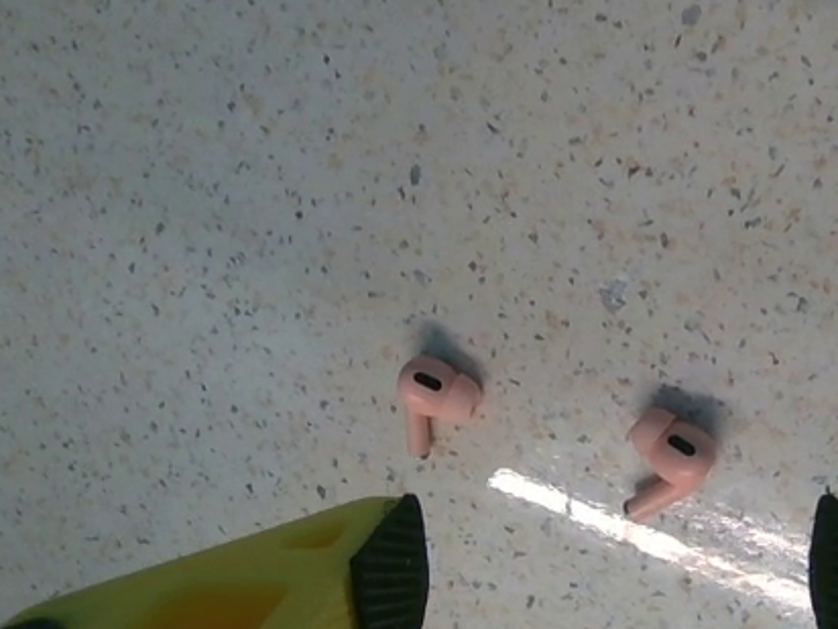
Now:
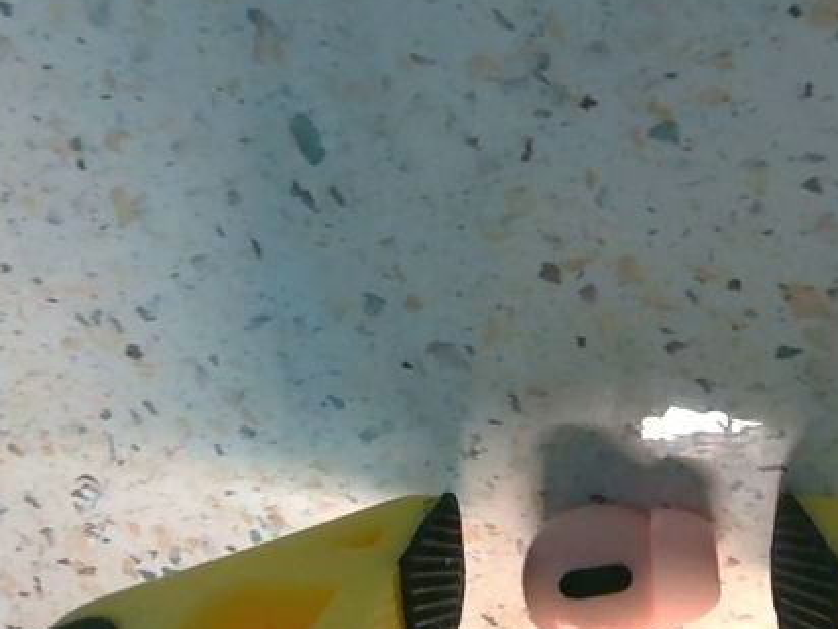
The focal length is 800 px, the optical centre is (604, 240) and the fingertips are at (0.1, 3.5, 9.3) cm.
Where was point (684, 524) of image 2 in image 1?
[471, 385]
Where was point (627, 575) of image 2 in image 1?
[439, 385]
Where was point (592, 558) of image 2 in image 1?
[430, 372]
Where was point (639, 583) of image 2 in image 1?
[442, 392]
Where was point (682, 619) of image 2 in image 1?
[450, 417]
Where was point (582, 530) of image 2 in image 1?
[432, 363]
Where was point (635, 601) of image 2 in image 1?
[437, 398]
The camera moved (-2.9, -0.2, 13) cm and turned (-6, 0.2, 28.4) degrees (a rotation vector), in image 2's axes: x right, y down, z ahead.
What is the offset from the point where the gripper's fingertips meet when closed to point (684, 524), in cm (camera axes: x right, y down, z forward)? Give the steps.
In image 1: (471, 385)
Lens distortion: small
Corrected for the turn = (471, 385) rotated by (6, -0.2, -28.4) degrees = (534, 349)
Shift in y = 349 - 524 = -175 px
Pixels from centre = 349 - 240 = 109 px
Depth = (focal length * move down - pixels from centre * move ahead) / shift = (800 * (-0.2) - 109 * 13) / (-175) = (-160 - 1417) / (-175) = -1577 / (-175) = 9.0 cm
Right of the camera = (x - centre x) * depth / focal length = (684 - 604) * 9.0 / 800 = 0.9 cm
Down from the camera = (y - centre y) * depth / focal length = (524 - 240) * 9.0 / 800 = 3.2 cm
From the fingertips = (right, down, depth) - fingertips = (0.9, 3.2, 9.0) - (0.1, 3.5, 9.3) = (0.8, -0.3, -0.3) cm
Is that point where the fingertips would close? yes
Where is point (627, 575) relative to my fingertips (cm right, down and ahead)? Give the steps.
In image 1: (439, 385)
Lens distortion: small
Corrected for the turn = (439, 385) rotated by (6, -0.2, -28.4) degrees = (506, 363)
Shift in y = 363 - 575 = -212 px
Pixels from centre = 363 - 240 = 123 px
Depth = (focal length * move down - pixels from centre * move ahead) / shift = (800 * (-0.2) - 123 * 13) / (-212) = (-160 - 1599) / (-212) = -1759 / (-212) = 8.3 cm
Right of the camera = (x - centre x) * depth / focal length = (627 - 604) * 8.3 / 800 = 0.2 cm
Down from the camera = (y - centre y) * depth / focal length = (575 - 240) * 8.3 / 800 = 3.5 cm
From the fingertips = (right, down, depth) - fingertips = (0.2, 3.5, 8.3) - (0.1, 3.5, 9.3) = (0.1, 0.0, -1.0) cm
Is that point where the fingertips would close? yes
